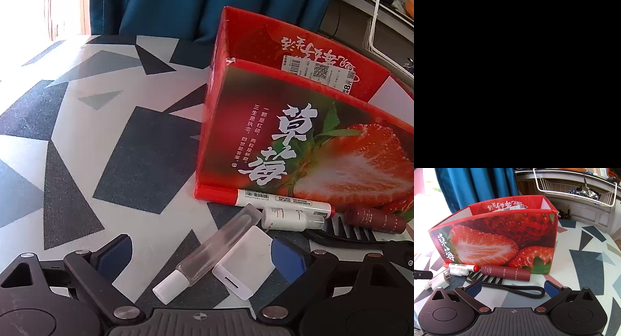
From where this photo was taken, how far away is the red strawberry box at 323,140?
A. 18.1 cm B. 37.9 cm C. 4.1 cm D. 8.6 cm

A. 18.1 cm

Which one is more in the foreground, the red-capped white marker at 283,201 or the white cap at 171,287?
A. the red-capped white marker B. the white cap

B. the white cap

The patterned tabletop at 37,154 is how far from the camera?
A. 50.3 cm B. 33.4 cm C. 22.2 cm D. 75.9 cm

C. 22.2 cm

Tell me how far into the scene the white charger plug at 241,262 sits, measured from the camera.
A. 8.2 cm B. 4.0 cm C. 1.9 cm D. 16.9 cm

D. 16.9 cm

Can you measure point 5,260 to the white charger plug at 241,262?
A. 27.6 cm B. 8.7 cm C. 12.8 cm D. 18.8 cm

D. 18.8 cm

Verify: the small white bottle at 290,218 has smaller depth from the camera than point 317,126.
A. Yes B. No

B. No

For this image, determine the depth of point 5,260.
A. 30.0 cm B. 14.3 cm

B. 14.3 cm

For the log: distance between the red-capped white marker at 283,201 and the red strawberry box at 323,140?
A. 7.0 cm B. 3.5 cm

A. 7.0 cm

